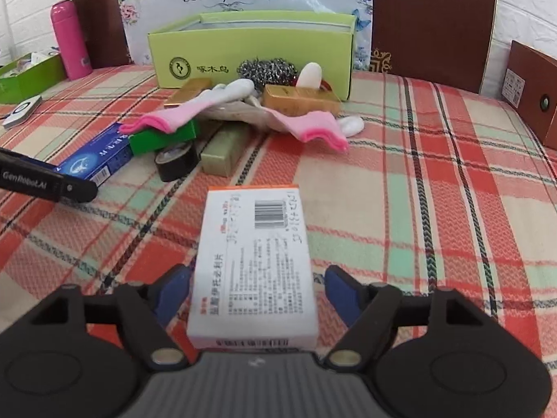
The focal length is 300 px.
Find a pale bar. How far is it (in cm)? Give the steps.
Location: (224, 151)
Opposite edges: (210, 139), (241, 157)
Size in the image = sqrt((241 - 210)^2 + (157 - 139)^2) = 36 px
Actual size: about 3.1 cm
Depth = focal length * actual size / size in the image = 300 * 3.1 / 36 = 25.8 cm
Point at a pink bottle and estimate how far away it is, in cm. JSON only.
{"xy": [70, 39], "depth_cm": 51.2}
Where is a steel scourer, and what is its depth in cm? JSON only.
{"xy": [266, 70], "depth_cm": 30.9}
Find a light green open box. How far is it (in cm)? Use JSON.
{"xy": [255, 54], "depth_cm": 34.0}
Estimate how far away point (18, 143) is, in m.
0.351
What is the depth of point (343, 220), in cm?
21.3
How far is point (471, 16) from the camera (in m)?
0.321
